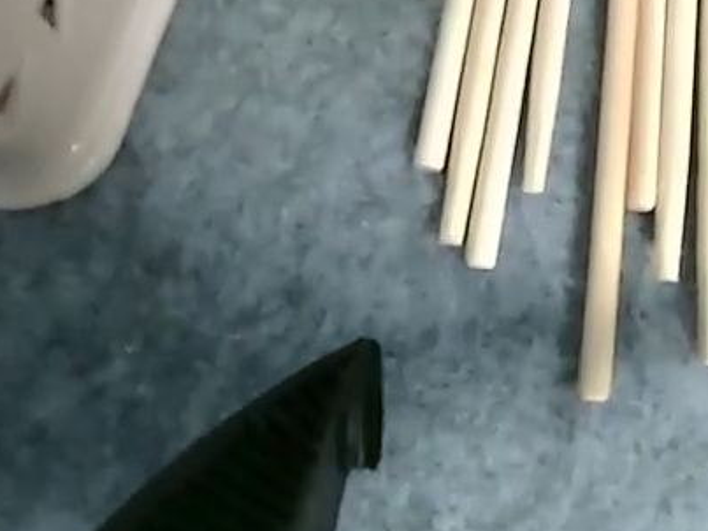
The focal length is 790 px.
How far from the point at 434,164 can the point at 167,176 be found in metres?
0.048

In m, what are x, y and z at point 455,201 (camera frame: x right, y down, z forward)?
(0.018, -0.011, 0.141)

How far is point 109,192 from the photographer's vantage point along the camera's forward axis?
5.74 inches

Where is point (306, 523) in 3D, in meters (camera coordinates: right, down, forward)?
(-0.005, 0.029, 0.094)

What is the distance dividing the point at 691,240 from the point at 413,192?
0.053m

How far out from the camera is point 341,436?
0.111 m

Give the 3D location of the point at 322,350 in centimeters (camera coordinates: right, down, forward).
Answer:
(-0.5, 1.5, 14.2)

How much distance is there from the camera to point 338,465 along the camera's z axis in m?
0.109

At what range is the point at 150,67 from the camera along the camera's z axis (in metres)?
0.148

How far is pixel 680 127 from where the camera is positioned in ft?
0.461

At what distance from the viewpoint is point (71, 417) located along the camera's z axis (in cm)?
14.2

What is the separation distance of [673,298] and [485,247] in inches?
1.45

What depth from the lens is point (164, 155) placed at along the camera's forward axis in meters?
0.146

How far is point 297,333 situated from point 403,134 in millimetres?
41

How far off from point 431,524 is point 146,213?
0.242 feet

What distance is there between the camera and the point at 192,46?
0.148 m

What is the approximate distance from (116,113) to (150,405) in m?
0.052

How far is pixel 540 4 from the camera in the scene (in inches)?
5.73
